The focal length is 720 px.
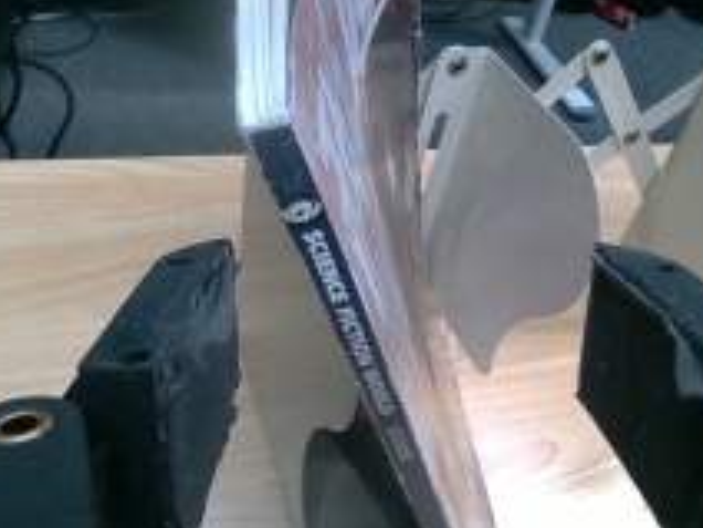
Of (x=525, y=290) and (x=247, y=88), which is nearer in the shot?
(x=247, y=88)

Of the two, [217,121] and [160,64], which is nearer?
[217,121]

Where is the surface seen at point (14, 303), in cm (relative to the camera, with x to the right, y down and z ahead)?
(-17.0, 2.0, 36.0)

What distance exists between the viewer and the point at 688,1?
2356 millimetres

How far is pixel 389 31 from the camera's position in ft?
0.75

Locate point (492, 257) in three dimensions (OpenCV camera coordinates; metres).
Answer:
(0.063, -0.003, 0.324)

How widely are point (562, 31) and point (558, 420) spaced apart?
79.24 inches

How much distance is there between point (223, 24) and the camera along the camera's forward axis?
5.919 feet

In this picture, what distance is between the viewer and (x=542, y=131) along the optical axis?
0.28 meters

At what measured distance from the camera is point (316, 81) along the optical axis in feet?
0.39

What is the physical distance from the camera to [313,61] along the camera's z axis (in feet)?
0.39

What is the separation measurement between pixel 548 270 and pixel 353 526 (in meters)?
0.14

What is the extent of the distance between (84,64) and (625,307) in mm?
1720

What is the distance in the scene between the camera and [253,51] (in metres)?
0.10

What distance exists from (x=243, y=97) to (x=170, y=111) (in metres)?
1.53

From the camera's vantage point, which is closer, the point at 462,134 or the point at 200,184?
the point at 462,134

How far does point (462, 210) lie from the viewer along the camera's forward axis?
34.0 centimetres
